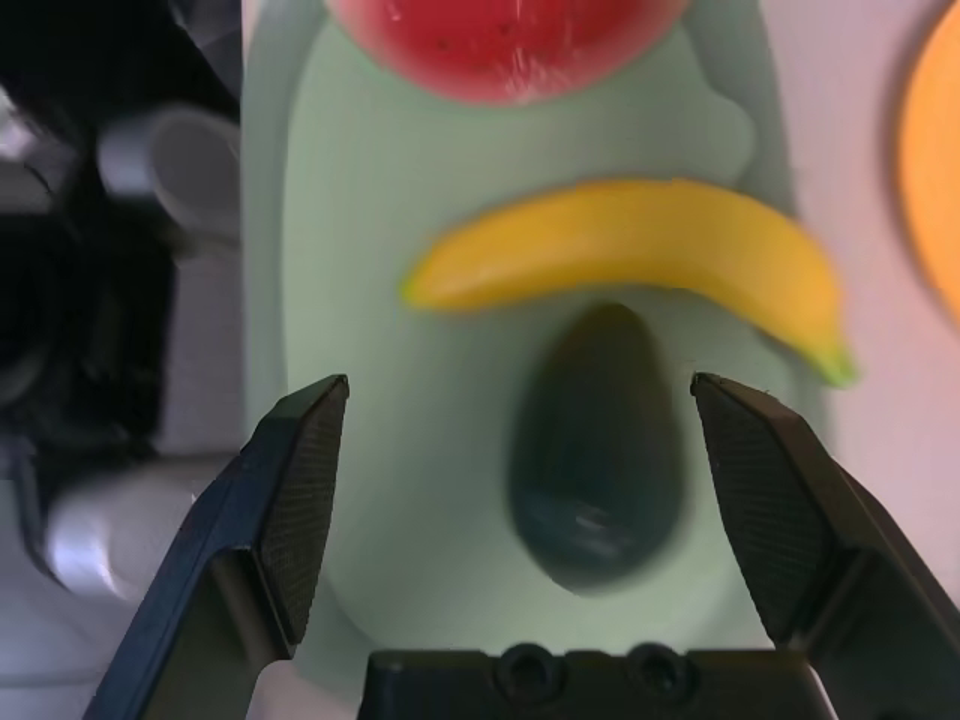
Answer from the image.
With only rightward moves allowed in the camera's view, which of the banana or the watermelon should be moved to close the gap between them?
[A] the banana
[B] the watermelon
B

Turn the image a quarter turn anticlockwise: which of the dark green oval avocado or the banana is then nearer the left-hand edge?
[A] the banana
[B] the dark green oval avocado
A

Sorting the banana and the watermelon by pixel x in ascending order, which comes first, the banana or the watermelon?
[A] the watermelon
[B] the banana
A

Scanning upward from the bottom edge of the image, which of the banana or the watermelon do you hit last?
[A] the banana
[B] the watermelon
B

